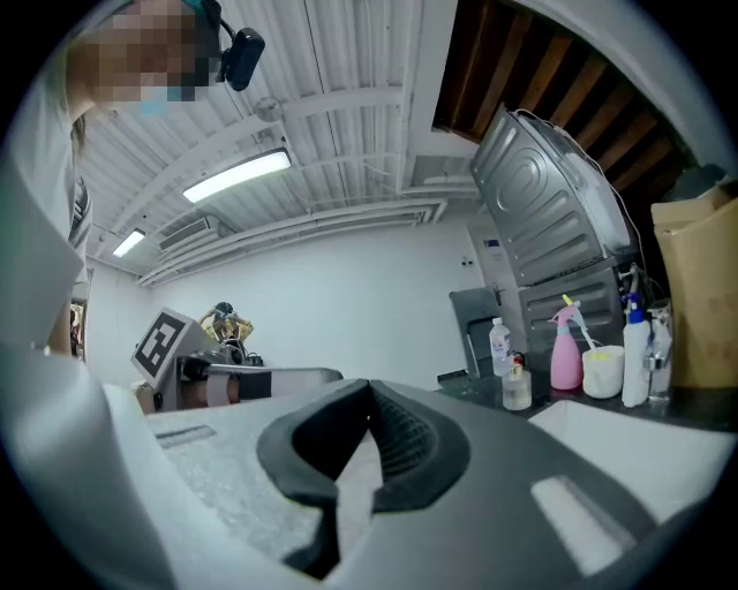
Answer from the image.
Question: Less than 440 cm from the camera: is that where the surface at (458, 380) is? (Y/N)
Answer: Y

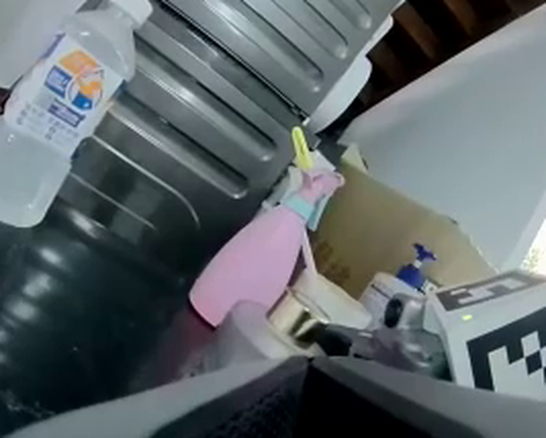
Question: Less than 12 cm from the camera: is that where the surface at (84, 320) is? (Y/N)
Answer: N

